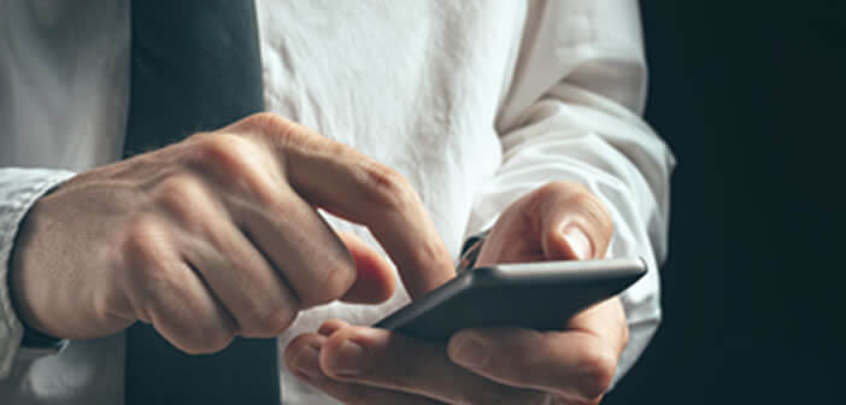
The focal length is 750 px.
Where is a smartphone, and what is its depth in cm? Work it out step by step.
Location: (513, 295)
Opposite edges: (376, 324), (646, 269)
Size in pixels = sqrt((646 - 376)**2 + (324 - 269)**2) = 276 px
Physical size ~ 11.5 cm
Depth = focal length * physical size / size in pixels = 750 * 11.5 / 276 = 31.2 cm
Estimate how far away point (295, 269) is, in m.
0.319
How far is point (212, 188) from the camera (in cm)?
31.6
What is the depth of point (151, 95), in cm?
45.0
